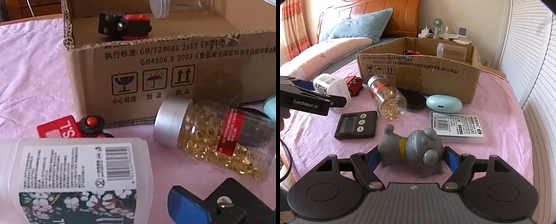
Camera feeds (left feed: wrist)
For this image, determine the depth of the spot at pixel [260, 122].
The camera is 18.2 cm from the spot at pixel [260, 122].

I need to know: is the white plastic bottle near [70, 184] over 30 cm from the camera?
No.

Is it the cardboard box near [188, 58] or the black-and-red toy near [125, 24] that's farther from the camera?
It's the black-and-red toy.

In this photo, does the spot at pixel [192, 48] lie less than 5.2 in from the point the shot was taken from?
No.

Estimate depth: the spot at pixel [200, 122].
18.7 cm.

